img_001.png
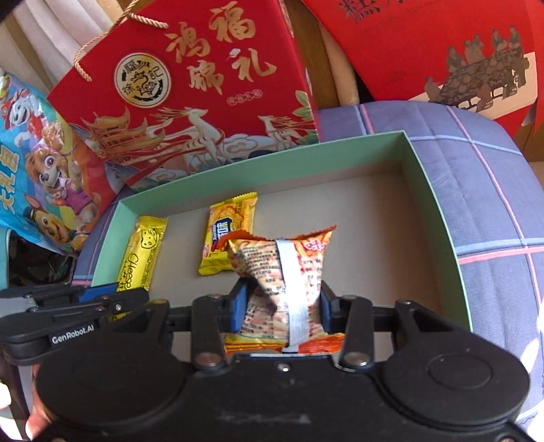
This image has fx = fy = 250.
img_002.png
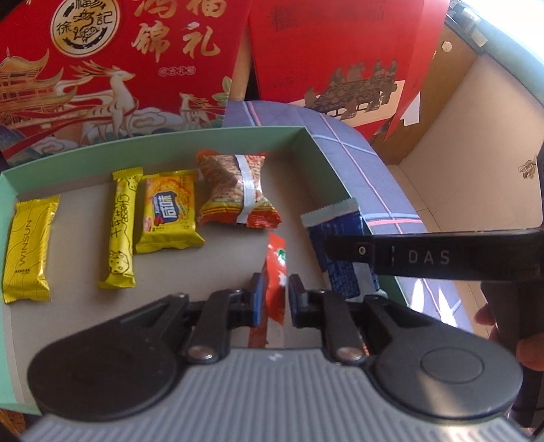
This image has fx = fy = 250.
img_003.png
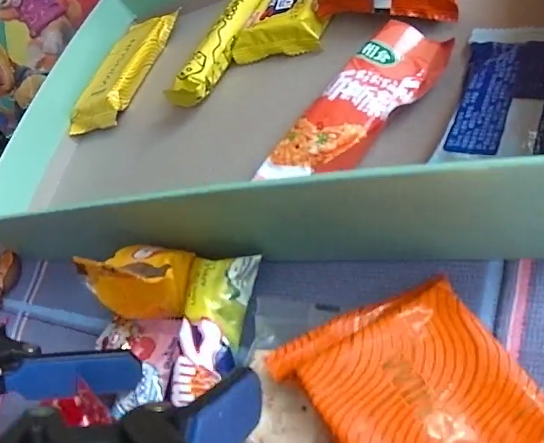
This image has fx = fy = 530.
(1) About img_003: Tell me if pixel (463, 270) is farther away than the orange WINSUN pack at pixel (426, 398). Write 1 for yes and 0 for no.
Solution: 1
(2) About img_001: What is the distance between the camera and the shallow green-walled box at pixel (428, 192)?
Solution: 183mm from the camera.
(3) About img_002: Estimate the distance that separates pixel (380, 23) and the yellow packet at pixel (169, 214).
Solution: Looks like 466mm.
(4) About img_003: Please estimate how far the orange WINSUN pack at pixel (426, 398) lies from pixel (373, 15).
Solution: approx 229mm
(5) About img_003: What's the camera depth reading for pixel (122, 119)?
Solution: Estimated at 388mm.
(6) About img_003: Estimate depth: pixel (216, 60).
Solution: Roughly 321mm from the viewpoint.
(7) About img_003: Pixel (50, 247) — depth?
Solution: 327mm or so.
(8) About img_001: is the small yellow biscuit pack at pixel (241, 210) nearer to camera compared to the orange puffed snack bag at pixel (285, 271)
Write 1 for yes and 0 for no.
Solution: 0
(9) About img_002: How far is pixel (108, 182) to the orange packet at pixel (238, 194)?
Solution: 158mm
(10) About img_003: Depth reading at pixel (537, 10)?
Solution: Looks like 223mm.
